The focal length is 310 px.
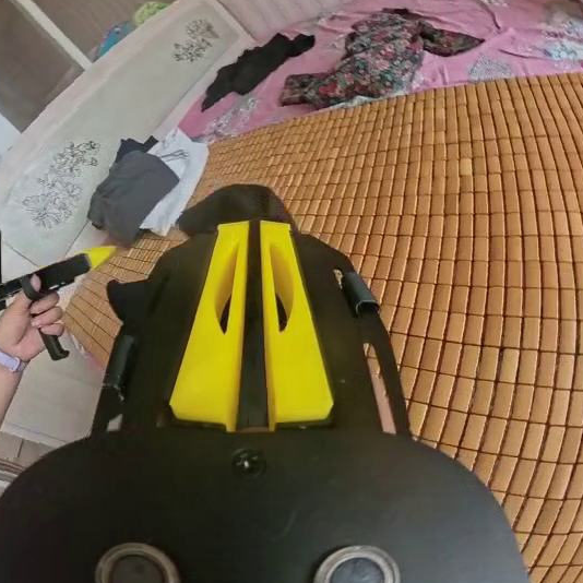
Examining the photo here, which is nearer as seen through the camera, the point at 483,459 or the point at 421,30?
the point at 483,459

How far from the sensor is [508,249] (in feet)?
1.193

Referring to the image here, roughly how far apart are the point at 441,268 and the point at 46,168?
51.03 inches

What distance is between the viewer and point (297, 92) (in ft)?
2.621

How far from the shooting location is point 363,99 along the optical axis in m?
0.672

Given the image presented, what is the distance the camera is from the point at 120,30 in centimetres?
107.0

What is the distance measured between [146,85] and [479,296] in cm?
150.9

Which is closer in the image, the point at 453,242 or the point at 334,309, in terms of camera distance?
the point at 334,309

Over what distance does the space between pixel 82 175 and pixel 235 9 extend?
4.613 feet

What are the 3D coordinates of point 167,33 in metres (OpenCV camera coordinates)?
(-0.617, -1.305, 1.109)

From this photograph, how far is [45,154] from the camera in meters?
0.845

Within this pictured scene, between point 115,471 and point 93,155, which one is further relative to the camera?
point 93,155

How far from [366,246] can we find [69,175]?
1.135m

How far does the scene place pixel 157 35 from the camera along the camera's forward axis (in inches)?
42.38

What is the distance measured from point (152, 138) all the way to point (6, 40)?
1060 mm

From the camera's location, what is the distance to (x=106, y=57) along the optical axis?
36.63 inches

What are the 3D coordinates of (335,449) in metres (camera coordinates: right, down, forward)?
(0.009, 0.029, 0.054)

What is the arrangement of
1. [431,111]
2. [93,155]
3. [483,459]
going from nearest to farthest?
[483,459] < [431,111] < [93,155]

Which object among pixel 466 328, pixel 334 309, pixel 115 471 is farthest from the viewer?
pixel 466 328

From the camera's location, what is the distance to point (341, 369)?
0.072 m

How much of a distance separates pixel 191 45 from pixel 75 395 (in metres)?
1.849

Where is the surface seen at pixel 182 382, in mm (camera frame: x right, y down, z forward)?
(-24, 21, 66)

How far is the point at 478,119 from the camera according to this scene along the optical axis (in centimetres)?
46.5
